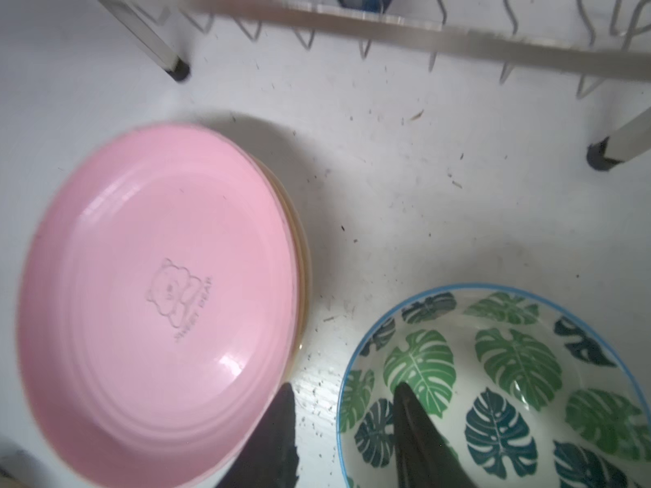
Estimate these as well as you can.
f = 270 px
(1) For the glossy leaf-print bowl at 518,359 and the point at 27,438, whose distance to the camera is larger?
Solution: the point at 27,438
(2) How far away does the point at 474,234 sit from the point where this was shot, in centimeters? Roughly is fine.
Solution: about 17 centimetres
(3) Does the point at 431,165 lie farther from the camera than the point at 587,396? Yes or no?
Solution: yes
(4) For this image, determine the depth of the point at 531,140. Answer in centimeters. Roughly is fine.
Solution: about 16 centimetres
